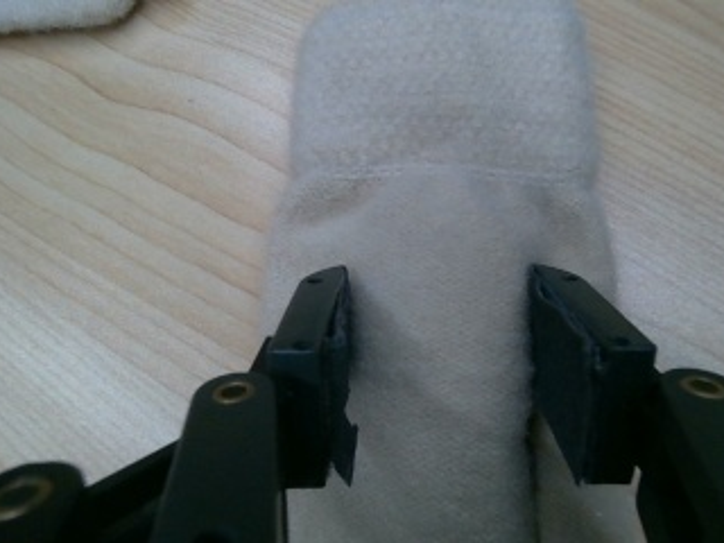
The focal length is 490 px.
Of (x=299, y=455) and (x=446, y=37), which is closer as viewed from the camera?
(x=299, y=455)

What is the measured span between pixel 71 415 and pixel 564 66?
14.2 centimetres

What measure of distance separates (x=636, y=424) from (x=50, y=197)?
0.147m

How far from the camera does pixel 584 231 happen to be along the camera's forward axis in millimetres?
98

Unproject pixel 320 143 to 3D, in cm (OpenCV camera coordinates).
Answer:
(-0.9, -2.9, 11.2)

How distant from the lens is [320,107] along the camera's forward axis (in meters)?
0.115

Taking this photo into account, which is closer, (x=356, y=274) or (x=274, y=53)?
(x=356, y=274)

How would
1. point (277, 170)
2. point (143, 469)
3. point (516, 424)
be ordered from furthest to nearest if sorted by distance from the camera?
point (277, 170) > point (516, 424) > point (143, 469)

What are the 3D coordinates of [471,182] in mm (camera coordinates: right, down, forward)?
(23, -19, 101)

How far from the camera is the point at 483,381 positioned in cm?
8.9

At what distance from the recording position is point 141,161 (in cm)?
13.8

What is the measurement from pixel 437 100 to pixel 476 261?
38mm

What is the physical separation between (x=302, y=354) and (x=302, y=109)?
8.2 centimetres

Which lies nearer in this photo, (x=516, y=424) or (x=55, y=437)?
(x=516, y=424)

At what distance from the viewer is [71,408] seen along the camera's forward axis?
0.121 meters

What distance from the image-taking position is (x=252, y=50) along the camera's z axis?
0.474ft

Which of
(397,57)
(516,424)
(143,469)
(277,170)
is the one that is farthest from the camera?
(277,170)

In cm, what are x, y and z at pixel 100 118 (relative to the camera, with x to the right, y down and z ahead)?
(-7.3, -4.3, 14.3)

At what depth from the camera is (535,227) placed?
98 mm

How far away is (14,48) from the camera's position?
5.99 inches

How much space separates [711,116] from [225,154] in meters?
0.132

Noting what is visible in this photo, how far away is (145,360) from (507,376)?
0.281 feet

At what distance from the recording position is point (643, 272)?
0.382 feet
